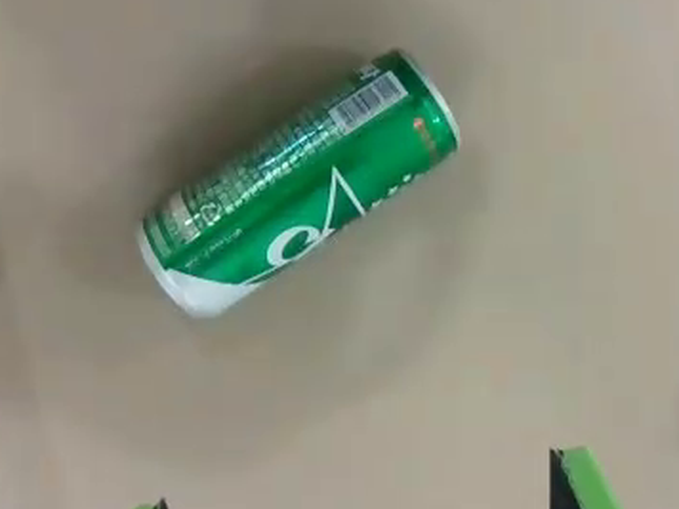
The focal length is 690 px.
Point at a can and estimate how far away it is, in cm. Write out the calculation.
Position in the image: (302, 185)
Edges: (156, 281), (438, 91)
Size in pixels = √((438 − 156)² + (281 − 91)²) = 340 px
Actual size ≈ 13.1 cm
Depth = focal length × actual size ÷ size in pixels = 690 × 13.1 ÷ 340 = 26.6 cm
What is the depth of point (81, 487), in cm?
34.7
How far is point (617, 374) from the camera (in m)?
0.37
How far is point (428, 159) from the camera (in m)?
0.27
